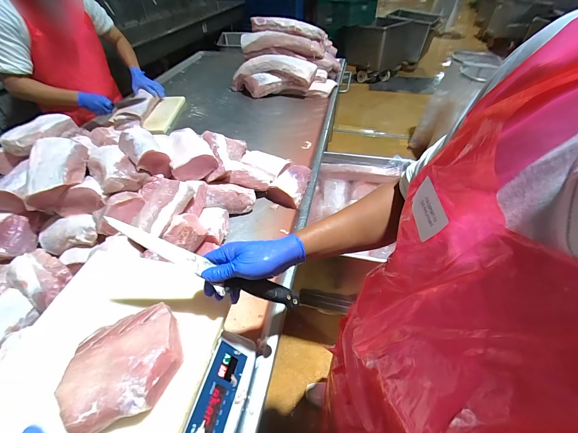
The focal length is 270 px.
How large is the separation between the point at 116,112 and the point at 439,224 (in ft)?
4.624

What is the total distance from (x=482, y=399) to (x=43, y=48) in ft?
5.215

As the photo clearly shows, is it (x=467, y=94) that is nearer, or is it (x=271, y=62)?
(x=271, y=62)

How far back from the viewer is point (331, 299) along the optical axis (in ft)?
3.956

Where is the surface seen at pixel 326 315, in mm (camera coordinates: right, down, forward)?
(205, 548, 1470)

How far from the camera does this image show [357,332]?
29.0 cm

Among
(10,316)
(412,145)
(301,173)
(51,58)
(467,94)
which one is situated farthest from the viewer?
(412,145)

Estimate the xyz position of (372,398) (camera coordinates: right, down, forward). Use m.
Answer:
(0.091, 0.199, 0.291)

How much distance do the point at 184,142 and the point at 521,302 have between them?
792 millimetres

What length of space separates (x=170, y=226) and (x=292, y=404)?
104.7 centimetres

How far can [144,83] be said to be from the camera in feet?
4.336

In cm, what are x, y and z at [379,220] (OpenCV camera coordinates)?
(14.2, 0.7, 41.8)

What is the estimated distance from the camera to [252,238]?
2.682ft

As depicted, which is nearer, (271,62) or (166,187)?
(166,187)

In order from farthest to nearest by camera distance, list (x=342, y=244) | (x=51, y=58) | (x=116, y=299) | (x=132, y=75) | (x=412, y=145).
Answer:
1. (x=412, y=145)
2. (x=132, y=75)
3. (x=51, y=58)
4. (x=116, y=299)
5. (x=342, y=244)

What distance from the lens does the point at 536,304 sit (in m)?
0.132

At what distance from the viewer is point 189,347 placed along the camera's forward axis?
420 millimetres

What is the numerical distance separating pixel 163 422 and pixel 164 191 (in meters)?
0.464

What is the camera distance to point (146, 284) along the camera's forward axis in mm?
483

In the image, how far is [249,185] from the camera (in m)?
0.867

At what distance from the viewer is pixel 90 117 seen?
48.89 inches

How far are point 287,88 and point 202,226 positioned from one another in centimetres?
108.3

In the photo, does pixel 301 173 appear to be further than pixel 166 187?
Yes
